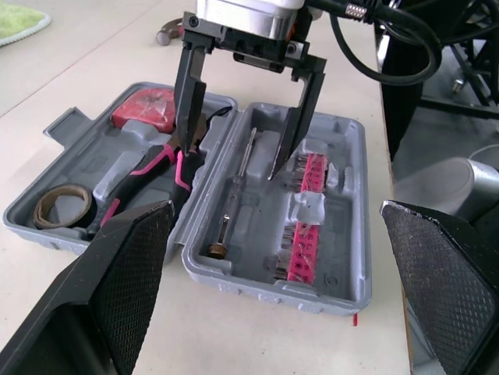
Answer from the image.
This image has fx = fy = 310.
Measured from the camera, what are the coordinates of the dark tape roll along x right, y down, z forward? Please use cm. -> (-11.8, 2.4, 21.8)
